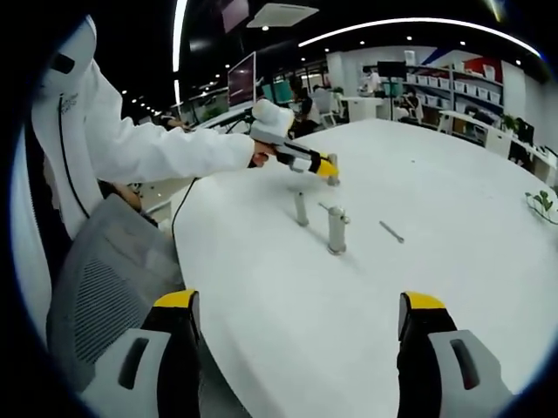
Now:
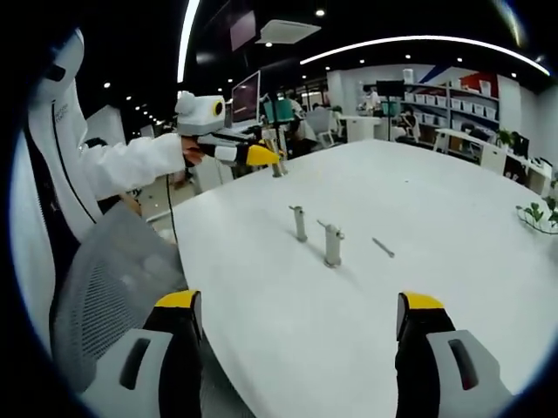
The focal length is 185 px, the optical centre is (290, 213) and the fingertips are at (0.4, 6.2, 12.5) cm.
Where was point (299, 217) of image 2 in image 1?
[299, 199]
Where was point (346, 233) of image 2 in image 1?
[351, 217]
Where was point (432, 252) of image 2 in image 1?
[441, 237]
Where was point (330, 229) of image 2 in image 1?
[333, 212]
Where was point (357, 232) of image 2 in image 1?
[363, 215]
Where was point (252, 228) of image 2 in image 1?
[251, 213]
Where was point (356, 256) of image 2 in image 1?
[361, 241]
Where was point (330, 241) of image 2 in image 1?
[333, 226]
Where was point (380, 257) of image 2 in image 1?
[388, 242]
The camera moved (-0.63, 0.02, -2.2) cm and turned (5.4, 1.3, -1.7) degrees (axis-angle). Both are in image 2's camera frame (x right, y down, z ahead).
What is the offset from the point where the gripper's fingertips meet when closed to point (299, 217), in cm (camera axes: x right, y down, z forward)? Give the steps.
In image 1: (299, 199)
Lens distortion: small
With the camera's turn undone = (299, 199) rotated by (-5.4, -1.3, 1.7) degrees = (295, 217)
Parallax in x = 295 - 299 = -4 px, too small to triangulate
Depth by eye ~ 29.0 cm
Right of the camera = (x - centre x) * depth / focal length = (299 - 290) * 29.0 / 185 = 1.4 cm
Down from the camera = (y - centre y) * depth / focal length = (217 - 213) * 29.0 / 185 = 0.6 cm
Offset = (right, down, depth) - fingertips = (1.4, 0.6, 29.0) - (0.4, 6.2, 12.5) = (1.0, -5.6, 16.5) cm
Is that point where the fingertips would close? no
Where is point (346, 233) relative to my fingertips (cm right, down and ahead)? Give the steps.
In image 1: (351, 217)
Lens distortion: small
With the camera's turn undone = (351, 217) rotated by (-5.4, -1.3, 1.7) degrees = (346, 236)
Parallax in y = 236 - 233 = 3 px, too small to triangulate
Depth by eye ~ 31.4 cm
Right of the camera ~ 9.9 cm
Down from the camera ~ 3.7 cm
Offset = (right, down, depth) - fingertips = (9.9, 3.7, 31.4) - (0.4, 6.2, 12.5) = (9.5, -2.5, 18.9) cm
Is that point where the fingertips would close? no
